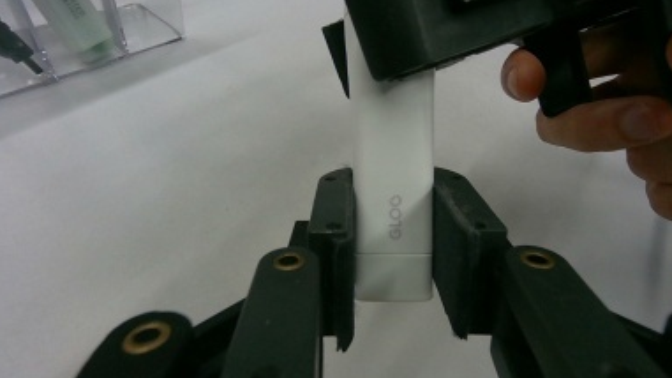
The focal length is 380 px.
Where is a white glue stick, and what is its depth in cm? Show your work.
Position in the image: (394, 193)
Edges: (355, 155), (430, 152)
Size in pixels = √((430 - 355)² + (155 - 152)²) = 75 px
Real size ≈ 1.6 cm
Distance = focal length × real size / size in pixels = 380 × 1.6 / 75 = 8.1 cm
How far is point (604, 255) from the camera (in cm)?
20.4
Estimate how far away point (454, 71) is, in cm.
30.1
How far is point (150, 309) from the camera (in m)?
0.141
